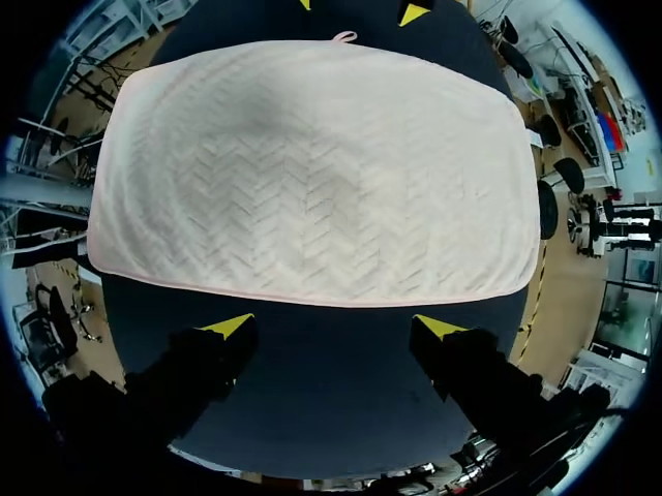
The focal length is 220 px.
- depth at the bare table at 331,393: 0.22m.
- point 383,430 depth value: 0.23m.
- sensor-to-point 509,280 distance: 0.24m.
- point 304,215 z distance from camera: 0.21m.
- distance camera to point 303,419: 0.22m.
